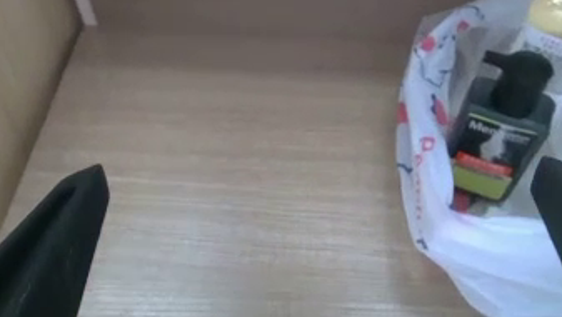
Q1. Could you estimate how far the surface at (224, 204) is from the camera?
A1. around 0.470 m

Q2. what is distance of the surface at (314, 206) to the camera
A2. around 0.471 m

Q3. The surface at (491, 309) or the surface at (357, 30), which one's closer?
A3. the surface at (491, 309)

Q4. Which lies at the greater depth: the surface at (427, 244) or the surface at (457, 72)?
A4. the surface at (457, 72)

